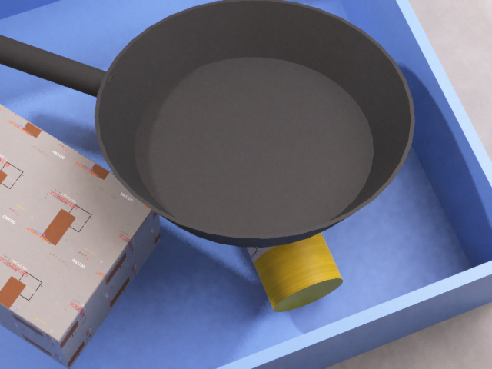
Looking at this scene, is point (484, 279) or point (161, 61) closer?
point (484, 279)

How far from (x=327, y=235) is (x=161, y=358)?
171mm

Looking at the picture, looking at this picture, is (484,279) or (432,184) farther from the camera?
(432,184)

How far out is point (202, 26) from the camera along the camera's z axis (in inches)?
37.52

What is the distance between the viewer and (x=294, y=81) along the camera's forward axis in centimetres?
95.4

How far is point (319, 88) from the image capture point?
949mm

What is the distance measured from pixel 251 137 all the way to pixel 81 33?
21.4 cm

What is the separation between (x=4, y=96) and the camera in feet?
3.309

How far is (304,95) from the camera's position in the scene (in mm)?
944

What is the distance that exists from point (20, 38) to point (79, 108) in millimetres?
86

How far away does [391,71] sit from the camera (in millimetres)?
910

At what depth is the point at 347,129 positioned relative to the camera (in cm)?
92.3

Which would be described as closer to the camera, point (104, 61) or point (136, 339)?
point (136, 339)

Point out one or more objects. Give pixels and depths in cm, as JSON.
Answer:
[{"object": "pan", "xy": [245, 118], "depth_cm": 92.9}]

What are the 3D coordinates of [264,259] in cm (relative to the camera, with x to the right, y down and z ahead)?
(1.5, 5.9, 91.8)

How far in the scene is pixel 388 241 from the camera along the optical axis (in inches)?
38.58

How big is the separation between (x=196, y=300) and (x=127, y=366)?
0.250 feet

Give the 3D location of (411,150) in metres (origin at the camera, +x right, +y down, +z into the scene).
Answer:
(0.143, -0.029, 1.011)
